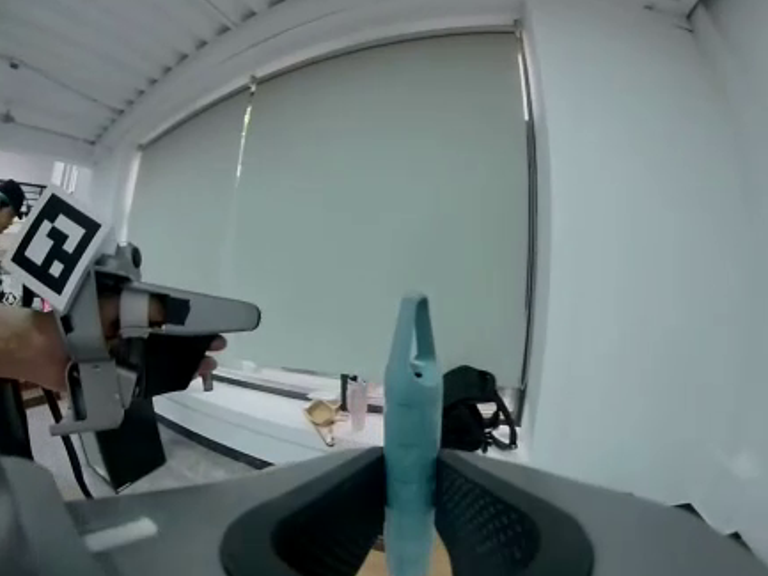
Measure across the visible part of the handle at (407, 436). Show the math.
True span ≈ 2.0 cm
Endpoints: (385, 436), (438, 436)
Span in pixels = 438 - 385 = 53 px
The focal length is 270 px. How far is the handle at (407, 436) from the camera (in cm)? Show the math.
Depth = focal length × true span / span in pixels = 270 × 2.0 / 53 = 10.2 cm
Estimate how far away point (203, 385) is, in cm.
151.8
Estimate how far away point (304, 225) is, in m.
1.329
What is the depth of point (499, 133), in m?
1.077
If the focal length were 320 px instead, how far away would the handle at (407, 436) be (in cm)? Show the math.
Depth = focal length × true span / span in pixels = 320 × 2.0 / 53 = 12.1 cm
